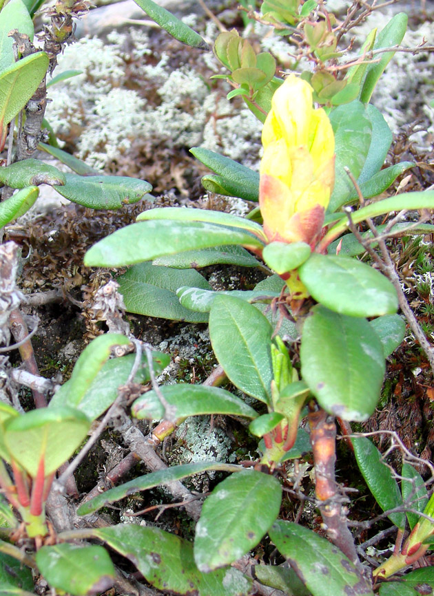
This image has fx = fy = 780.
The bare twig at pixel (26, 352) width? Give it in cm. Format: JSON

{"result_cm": 0.4}

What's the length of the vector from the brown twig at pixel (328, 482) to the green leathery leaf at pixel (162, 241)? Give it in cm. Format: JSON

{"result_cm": 8.1}

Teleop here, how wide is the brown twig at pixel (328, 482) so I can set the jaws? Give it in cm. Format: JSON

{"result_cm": 0.6}

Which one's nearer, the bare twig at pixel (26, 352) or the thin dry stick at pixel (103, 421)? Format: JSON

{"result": "thin dry stick"}

